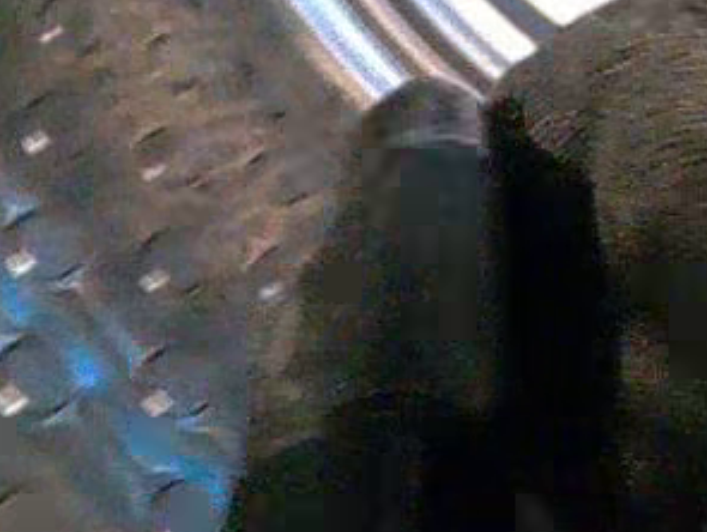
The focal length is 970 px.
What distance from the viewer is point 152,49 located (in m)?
0.42

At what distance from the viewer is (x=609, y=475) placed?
0.07 m

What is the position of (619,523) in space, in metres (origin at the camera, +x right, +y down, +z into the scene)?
(0.017, 0.017, 0.065)

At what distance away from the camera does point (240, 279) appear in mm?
391

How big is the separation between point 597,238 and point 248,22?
39.6 cm

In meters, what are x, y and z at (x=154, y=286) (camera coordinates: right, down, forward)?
(-0.074, 0.007, 0.369)

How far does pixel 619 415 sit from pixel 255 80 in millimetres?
388

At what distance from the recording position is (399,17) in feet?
1.51

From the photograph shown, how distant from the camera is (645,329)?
2.55 inches

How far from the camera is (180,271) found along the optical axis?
38.0cm

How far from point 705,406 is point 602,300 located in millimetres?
10

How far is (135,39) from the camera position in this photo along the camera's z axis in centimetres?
41.4

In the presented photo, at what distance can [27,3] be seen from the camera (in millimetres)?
379

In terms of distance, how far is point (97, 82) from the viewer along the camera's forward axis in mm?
399

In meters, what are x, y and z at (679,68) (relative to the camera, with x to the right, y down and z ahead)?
(0.026, -0.016, 0.075)
